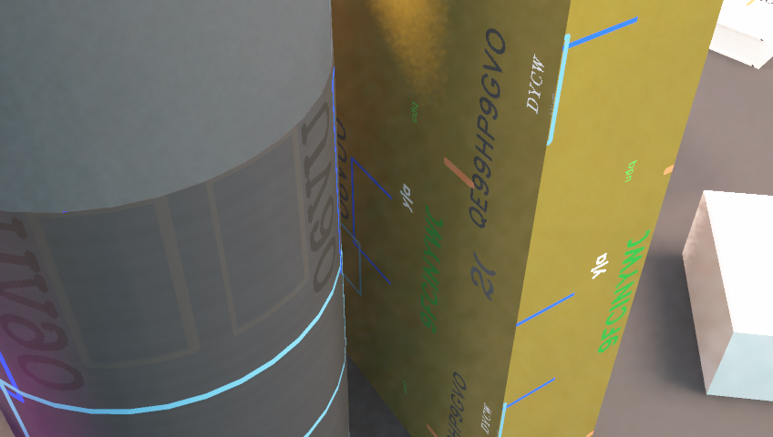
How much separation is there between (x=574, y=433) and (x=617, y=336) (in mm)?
39

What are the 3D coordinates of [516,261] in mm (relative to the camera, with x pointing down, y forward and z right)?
(9, 173, 26)

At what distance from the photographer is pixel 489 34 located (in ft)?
0.50

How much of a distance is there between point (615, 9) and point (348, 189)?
0.11 meters

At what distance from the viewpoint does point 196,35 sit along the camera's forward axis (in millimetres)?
108

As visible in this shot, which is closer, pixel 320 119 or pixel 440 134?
pixel 320 119

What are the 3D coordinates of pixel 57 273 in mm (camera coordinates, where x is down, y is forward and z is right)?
(8, 126, -48)

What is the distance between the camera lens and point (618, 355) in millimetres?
288

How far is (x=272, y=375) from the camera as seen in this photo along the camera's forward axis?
160 millimetres

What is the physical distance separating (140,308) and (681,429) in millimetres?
193

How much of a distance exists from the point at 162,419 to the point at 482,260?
0.238 feet

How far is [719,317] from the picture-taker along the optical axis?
0.27 meters

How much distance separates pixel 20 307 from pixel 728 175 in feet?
0.98

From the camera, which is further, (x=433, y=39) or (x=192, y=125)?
(x=433, y=39)

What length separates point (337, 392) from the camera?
19.3cm

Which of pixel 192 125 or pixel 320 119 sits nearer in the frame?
pixel 192 125

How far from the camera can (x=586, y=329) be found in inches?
8.04

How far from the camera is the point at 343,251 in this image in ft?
0.83

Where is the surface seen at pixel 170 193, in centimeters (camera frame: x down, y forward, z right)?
(-0.3, 12.1, -3.0)

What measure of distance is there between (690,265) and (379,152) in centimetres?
15.2

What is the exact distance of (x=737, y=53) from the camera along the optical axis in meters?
0.42

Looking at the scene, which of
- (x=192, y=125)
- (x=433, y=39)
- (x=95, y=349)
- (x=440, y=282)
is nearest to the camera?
(x=192, y=125)

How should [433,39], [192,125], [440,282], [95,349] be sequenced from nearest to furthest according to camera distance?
[192,125]
[95,349]
[433,39]
[440,282]
